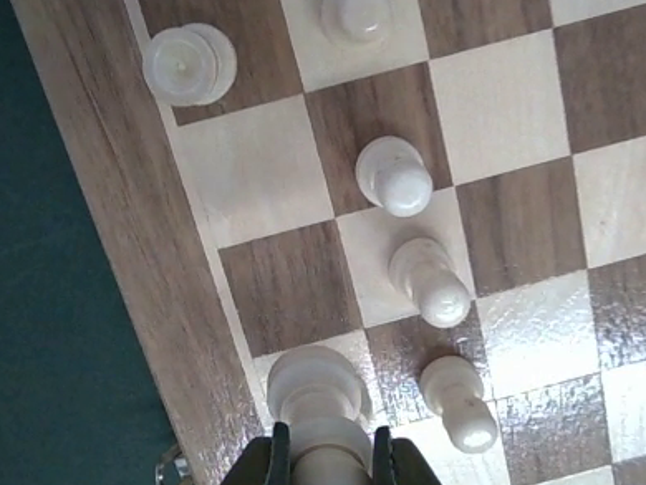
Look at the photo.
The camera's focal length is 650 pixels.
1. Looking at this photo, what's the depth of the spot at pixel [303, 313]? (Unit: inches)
6.5 inches
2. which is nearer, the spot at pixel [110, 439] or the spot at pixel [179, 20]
the spot at pixel [179, 20]
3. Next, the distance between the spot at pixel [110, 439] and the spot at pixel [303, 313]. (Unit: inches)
3.2 inches
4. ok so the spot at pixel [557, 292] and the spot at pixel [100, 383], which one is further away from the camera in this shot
the spot at pixel [100, 383]
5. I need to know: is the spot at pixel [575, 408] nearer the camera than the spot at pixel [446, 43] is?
no
